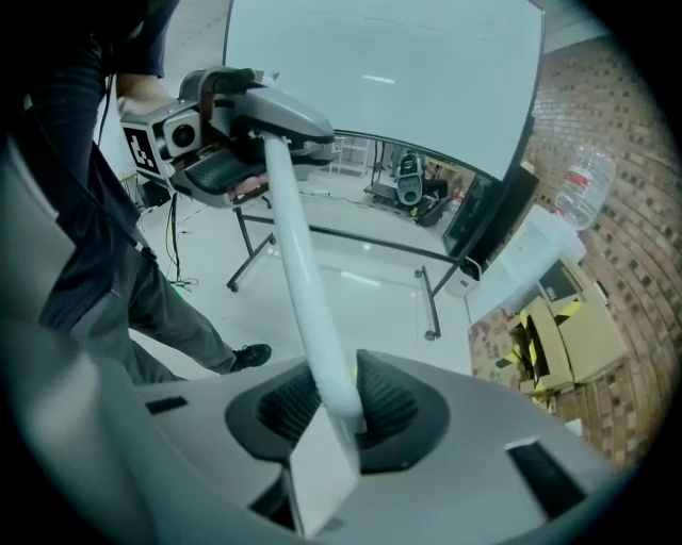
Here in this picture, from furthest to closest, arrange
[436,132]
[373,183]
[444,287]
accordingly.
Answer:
[373,183] > [444,287] > [436,132]

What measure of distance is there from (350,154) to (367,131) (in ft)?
13.202

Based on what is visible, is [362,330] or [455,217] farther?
[455,217]

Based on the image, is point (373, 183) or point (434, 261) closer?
point (434, 261)

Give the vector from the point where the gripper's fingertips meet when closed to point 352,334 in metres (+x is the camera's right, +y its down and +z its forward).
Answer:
(0.077, 0.296, 0.718)

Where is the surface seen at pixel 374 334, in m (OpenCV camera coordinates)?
(0.194, 0.357, 0.835)

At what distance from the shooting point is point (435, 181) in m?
1.840

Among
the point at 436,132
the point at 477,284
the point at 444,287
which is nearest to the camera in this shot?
the point at 436,132

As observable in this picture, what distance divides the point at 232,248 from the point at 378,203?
1889mm

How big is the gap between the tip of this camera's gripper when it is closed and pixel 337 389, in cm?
3.3

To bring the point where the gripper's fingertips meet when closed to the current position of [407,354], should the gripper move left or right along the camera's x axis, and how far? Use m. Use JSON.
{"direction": "right", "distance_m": 0.372}

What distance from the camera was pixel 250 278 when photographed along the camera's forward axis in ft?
3.329

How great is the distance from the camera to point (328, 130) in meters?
0.096

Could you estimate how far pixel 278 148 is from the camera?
0.093m

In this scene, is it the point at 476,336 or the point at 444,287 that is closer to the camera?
the point at 476,336

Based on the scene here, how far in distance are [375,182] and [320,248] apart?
1663 millimetres

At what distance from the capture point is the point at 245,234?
91.1 centimetres

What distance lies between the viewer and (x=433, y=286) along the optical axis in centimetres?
113.3

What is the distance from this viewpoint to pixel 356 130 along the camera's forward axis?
45.5cm

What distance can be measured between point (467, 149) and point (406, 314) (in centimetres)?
89.6

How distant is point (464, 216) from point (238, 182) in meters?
1.811

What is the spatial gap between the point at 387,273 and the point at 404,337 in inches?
19.97

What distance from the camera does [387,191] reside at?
2053 millimetres

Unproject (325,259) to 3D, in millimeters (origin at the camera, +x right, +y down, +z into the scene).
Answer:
(-104, -81, 1219)

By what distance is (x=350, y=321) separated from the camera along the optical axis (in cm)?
87.8

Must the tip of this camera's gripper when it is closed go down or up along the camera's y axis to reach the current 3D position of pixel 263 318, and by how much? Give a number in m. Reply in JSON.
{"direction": "down", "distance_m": 0.221}

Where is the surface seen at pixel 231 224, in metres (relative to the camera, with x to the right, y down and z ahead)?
(-1.116, -0.477, 1.460)
